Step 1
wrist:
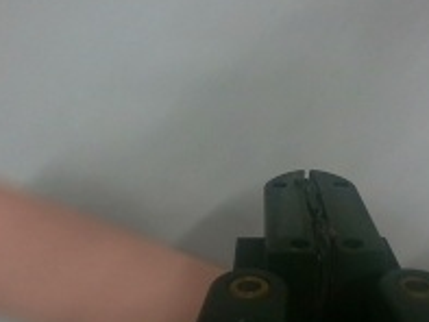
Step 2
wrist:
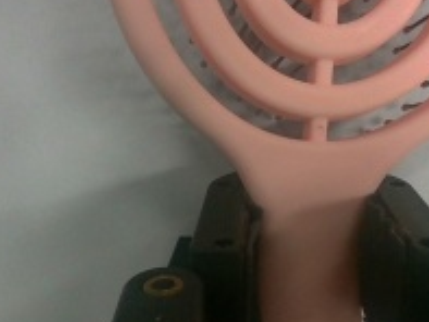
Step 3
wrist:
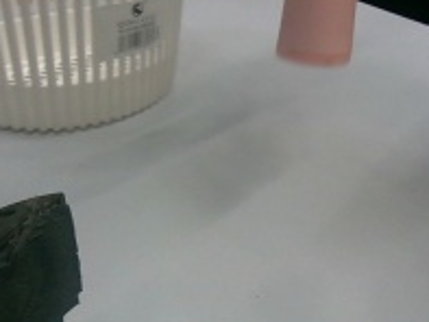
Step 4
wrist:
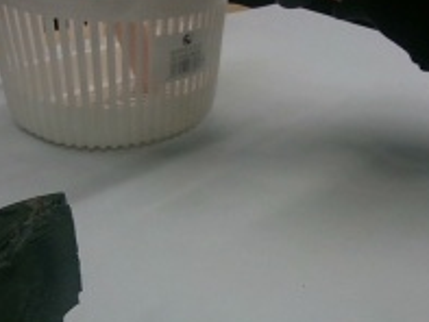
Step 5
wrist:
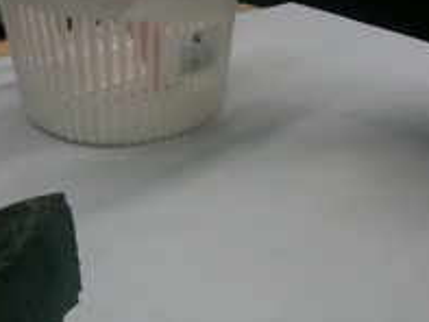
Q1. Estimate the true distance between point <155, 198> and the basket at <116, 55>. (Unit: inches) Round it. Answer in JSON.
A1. {"estimate_in": 3}

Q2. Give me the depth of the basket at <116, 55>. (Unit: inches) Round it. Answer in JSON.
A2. {"estimate_in": 11}

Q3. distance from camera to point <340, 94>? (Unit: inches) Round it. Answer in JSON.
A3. {"estimate_in": 17}

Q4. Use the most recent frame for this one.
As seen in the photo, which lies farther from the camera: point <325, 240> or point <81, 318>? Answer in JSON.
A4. {"estimate": "point <325, 240>"}

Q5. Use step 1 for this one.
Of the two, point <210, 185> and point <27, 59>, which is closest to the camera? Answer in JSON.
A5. {"estimate": "point <210, 185>"}

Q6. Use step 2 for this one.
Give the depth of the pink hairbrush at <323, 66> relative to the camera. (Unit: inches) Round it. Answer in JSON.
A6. {"estimate_in": 3}

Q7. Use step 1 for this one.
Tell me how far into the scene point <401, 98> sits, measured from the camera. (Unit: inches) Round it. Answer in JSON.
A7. {"estimate_in": 5}

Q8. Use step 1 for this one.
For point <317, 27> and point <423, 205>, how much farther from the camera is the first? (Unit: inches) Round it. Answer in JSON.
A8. {"estimate_in": 1}

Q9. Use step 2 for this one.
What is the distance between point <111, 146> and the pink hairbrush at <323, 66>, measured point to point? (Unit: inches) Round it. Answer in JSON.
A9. {"estimate_in": 2}

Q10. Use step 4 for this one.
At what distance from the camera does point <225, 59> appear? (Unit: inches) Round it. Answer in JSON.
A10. {"estimate_in": 19}

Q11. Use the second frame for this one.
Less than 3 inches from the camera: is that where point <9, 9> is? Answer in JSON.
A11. {"estimate": false}

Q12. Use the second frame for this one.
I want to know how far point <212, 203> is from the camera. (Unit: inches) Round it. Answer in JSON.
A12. {"estimate_in": 3}

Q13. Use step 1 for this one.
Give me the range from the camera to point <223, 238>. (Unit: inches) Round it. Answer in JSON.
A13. {"estimate_in": 5}

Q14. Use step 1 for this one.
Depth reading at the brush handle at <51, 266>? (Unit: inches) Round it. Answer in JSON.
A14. {"estimate_in": 5}

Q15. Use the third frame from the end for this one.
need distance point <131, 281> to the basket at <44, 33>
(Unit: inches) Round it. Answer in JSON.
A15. {"estimate_in": 5}

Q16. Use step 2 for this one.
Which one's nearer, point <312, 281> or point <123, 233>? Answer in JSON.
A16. {"estimate": "point <312, 281>"}

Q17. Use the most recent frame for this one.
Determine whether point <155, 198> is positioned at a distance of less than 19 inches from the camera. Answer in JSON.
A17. {"estimate": true}

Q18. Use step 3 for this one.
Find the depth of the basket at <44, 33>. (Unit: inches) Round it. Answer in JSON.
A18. {"estimate_in": 10}

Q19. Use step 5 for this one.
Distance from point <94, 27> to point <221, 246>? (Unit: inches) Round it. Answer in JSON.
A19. {"estimate_in": 5}

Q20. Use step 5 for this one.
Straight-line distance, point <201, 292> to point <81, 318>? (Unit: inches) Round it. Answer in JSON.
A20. {"estimate_in": 2}

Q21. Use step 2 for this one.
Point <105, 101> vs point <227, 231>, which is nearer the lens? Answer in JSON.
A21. {"estimate": "point <227, 231>"}

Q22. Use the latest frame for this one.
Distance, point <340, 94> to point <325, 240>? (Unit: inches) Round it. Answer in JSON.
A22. {"estimate_in": 8}

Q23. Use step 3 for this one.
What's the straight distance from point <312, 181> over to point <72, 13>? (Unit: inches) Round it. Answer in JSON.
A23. {"estimate_in": 6}

